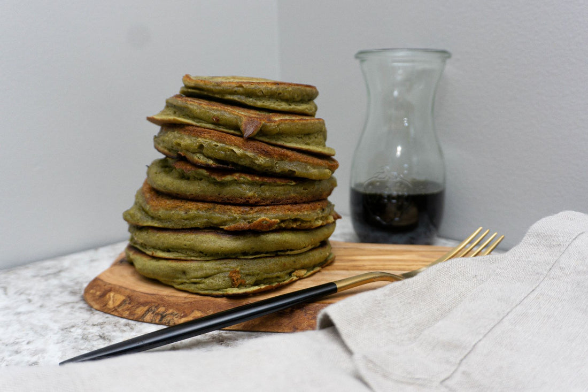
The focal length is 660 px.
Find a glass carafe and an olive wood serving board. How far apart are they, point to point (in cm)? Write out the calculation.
Glass carafe: pixel (398, 150), depth ≈ 47.0 cm
Olive wood serving board: pixel (301, 317), depth ≈ 34.1 cm
Gap across the image ≈ 11.8 cm
Depth gap = 47.0 − 34.1 = 12.9 cm
Straight-line distance = √(gap across the image² + depth gap²) = √(11.8² + 12.9²) = 17.5 cm
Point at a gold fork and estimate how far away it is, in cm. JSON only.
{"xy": [275, 305], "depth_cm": 32.8}
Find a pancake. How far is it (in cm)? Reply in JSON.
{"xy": [224, 214], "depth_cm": 35.8}
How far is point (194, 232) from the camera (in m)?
0.360
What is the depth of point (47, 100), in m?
0.447
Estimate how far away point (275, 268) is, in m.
0.366
